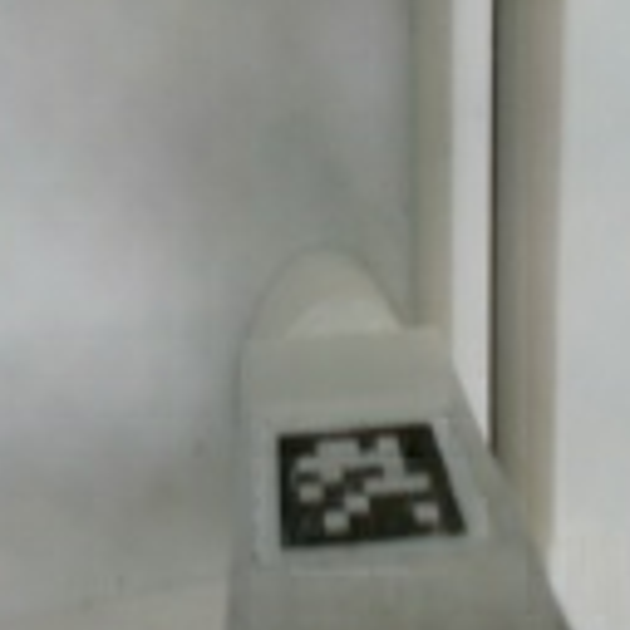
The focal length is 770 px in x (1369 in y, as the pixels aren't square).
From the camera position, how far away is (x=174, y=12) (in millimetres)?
143

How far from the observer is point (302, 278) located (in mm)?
149

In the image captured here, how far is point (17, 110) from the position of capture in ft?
0.462

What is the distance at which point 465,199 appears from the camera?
12.8 cm

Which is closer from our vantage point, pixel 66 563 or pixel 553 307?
pixel 553 307

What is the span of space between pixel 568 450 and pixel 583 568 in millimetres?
13

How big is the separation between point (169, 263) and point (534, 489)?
0.234ft

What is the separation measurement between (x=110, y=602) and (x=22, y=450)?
0.024 meters

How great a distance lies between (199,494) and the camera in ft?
0.506

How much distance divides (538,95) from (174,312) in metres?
0.070

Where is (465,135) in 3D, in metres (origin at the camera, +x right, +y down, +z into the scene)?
(0.025, -0.017, 0.127)

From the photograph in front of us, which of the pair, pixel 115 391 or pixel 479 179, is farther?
pixel 115 391

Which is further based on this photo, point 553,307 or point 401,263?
point 401,263

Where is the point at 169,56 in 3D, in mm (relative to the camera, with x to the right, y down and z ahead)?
(-26, -26, 144)

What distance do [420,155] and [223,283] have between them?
4.0 cm

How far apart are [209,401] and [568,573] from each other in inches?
2.73

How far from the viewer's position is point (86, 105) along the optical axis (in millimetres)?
142

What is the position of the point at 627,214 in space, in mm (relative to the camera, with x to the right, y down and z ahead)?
(52, -9, 128)

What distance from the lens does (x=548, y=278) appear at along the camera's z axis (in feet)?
0.428

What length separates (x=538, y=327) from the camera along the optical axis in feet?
0.438

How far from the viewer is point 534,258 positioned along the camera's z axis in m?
0.134
